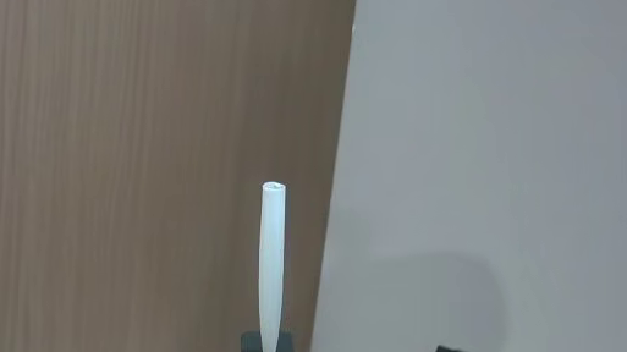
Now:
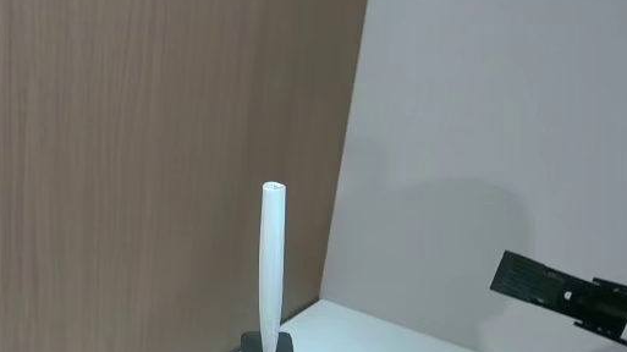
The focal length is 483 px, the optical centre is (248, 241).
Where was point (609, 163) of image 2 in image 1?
[573, 241]
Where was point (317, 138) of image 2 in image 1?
[300, 218]
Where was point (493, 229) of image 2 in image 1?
[471, 302]
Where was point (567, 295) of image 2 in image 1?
out of view
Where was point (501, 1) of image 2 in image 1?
[464, 96]
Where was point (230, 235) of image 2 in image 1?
[215, 312]
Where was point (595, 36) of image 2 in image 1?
[549, 127]
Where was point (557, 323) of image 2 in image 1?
out of view
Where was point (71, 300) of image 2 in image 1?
out of view
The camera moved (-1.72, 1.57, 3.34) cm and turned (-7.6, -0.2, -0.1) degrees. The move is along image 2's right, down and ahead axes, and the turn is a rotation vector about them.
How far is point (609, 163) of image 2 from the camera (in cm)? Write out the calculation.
Match in image 1: (573, 241)
Lens distortion: small
With the camera's turn undone = (573, 241) rotated by (7.6, 0.2, 0.1) degrees = (578, 177)
Parallax in x = 578 - 609 = -31 px
Pixels from centre = 578 - 248 = 330 px
Depth = (focal length * move right - pixels from centre * move ahead) / parallax = (483 * (-1.72) - 330 * 3.34) / (-31) = (-830.76 - 1102.2) / (-31) = -1932.96 / (-31) = 62.4 cm
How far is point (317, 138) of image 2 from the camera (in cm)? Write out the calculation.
Match in image 1: (300, 218)
Lens distortion: small
With the camera's turn undone = (300, 218) rotated by (7.6, 0.2, 0.1) degrees = (303, 153)
Parallax in y = 153 - 138 = 15 px
Pixels from centre = 153 - 241 = -88 px
Depth = (focal length * move down - pixels from centre * move ahead) / parallax = (483 * 1.57 - (-88) * 3.34) / 15 = (758.31 - (-293.92)) / 15 = 1052.23 / 15 = 70.1 cm
